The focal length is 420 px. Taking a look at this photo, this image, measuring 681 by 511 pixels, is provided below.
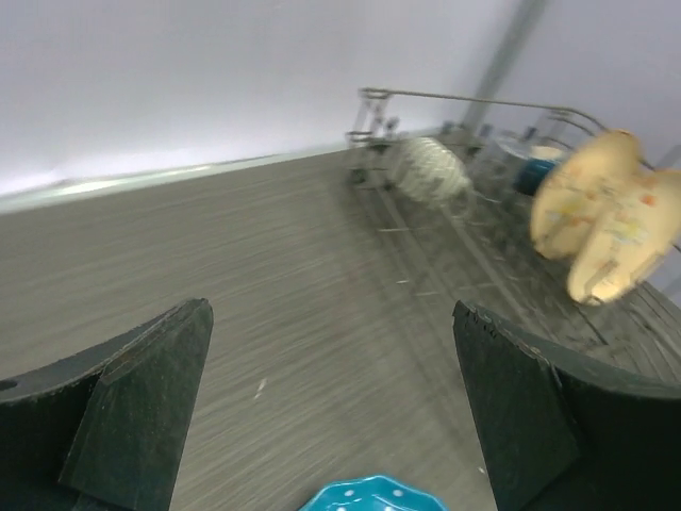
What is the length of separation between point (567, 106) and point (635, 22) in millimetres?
158

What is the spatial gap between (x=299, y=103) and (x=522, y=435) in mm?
662

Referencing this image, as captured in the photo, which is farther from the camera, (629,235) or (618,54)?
(618,54)

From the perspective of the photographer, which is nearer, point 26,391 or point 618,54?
point 26,391

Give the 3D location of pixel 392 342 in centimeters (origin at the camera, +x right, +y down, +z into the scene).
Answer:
(6.0, 10.1, 49.9)

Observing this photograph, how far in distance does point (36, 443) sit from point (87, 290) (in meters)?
0.447

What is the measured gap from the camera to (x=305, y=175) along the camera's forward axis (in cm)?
67.5

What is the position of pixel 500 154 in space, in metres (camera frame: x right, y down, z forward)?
(0.246, -0.159, 0.645)

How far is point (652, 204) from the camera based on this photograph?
538mm

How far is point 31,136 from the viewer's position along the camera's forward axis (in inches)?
19.54

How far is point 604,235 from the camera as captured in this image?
52.1 centimetres

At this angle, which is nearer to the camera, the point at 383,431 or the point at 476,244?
the point at 383,431

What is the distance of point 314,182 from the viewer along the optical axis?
66.7cm

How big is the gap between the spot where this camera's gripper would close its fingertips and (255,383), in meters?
0.307

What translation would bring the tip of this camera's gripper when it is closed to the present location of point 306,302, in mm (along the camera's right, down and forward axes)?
(-39, 36, 358)

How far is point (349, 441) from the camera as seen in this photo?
0.408 meters

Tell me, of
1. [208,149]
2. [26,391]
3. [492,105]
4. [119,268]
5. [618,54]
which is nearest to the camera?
[26,391]

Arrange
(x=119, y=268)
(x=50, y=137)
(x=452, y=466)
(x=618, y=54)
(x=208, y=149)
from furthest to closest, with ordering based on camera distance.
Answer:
(x=618, y=54)
(x=208, y=149)
(x=50, y=137)
(x=119, y=268)
(x=452, y=466)

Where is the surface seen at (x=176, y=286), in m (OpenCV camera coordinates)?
(-0.189, 0.033, 0.477)

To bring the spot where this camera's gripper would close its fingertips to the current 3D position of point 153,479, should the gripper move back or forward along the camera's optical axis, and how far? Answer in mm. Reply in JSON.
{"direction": "back", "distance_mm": 48}

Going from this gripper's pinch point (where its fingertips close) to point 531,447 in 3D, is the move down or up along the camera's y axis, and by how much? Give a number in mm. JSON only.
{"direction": "down", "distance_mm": 24}

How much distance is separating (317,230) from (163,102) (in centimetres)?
26.9

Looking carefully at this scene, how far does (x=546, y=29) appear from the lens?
781 millimetres

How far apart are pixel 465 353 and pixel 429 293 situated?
0.439 meters

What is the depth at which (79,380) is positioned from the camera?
7.5cm

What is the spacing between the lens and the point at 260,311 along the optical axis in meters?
0.483

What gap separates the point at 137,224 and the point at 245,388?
10.15 inches
